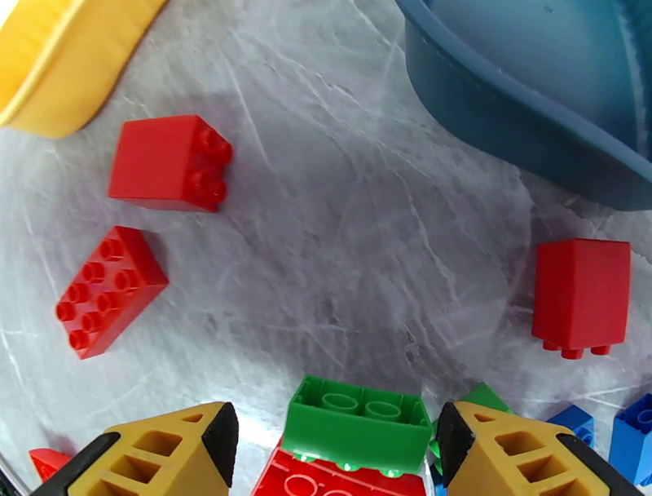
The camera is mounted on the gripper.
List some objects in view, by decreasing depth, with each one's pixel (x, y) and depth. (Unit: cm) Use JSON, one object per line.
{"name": "blue plastic bin", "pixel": [560, 91], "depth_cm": 12.3}
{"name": "red toy brick", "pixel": [122, 276], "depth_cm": 12.0}
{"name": "blue toy brick", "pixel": [574, 418], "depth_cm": 10.9}
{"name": "red toy brick", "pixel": [284, 475], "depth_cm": 10.9}
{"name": "red toy brick", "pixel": [178, 163], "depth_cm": 10.8}
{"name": "green toy brick", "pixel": [341, 423], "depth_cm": 9.9}
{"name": "red toy brick", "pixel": [583, 285], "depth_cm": 9.3}

